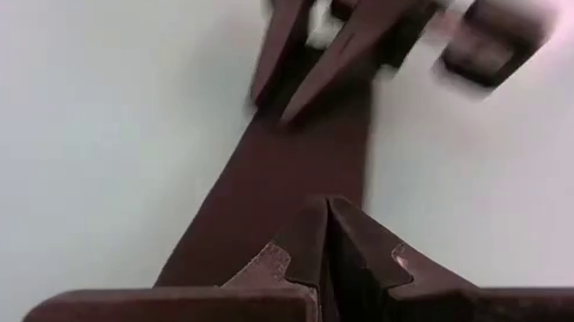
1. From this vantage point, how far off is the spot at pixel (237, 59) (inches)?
9.8 inches.
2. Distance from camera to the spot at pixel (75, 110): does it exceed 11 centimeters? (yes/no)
Yes.
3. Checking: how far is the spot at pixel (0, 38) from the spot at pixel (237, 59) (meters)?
They're about 0.135 meters apart.
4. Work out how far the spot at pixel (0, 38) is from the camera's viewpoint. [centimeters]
Approximately 20.9 centimeters.
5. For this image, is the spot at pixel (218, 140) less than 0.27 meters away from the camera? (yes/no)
Yes.
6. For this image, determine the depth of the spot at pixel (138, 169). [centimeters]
17.3 centimeters.
